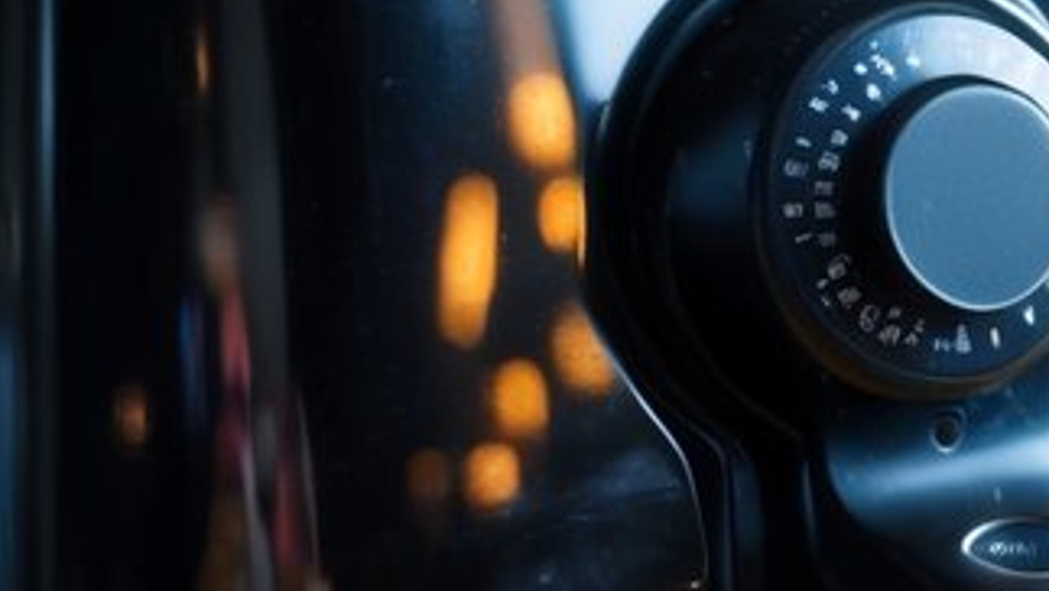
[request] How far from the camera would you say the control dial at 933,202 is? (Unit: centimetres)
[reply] 79.4
